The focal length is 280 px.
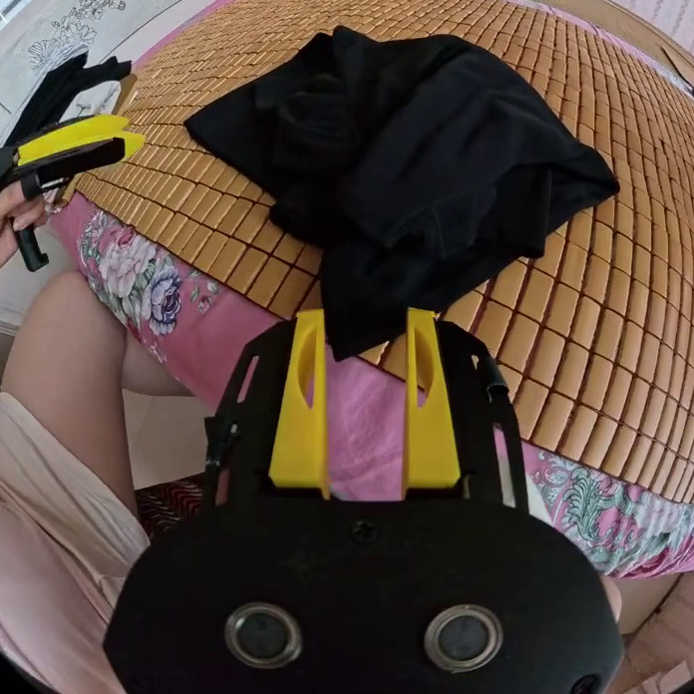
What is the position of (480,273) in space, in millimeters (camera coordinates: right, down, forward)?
(94, -50, 179)

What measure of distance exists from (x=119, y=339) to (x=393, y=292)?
1.407 ft

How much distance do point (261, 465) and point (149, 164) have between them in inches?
17.20

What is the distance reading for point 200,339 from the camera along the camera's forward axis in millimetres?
230

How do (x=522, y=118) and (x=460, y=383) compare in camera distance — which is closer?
(x=460, y=383)

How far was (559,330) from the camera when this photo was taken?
0.555 feet

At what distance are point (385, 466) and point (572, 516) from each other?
0.156 m

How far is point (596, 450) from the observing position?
0.148m

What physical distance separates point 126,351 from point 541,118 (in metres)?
0.626

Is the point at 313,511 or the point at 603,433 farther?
the point at 603,433

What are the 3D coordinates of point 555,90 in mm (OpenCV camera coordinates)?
(259, -311, 186)

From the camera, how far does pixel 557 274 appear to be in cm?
17.4

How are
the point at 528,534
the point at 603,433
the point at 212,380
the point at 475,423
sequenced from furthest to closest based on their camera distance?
the point at 212,380, the point at 603,433, the point at 475,423, the point at 528,534

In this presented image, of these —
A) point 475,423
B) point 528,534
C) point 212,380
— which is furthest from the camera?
point 212,380

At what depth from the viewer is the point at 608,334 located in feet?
0.515

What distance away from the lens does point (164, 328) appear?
0.245 metres

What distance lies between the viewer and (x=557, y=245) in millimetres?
176

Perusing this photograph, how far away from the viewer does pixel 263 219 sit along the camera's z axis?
226mm

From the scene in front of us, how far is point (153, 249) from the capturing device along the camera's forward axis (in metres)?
0.255

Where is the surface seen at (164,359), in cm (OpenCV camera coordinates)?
(-18.6, 1.7, 25.3)

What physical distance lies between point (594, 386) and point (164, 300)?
0.381 metres

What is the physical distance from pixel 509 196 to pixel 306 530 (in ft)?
0.799
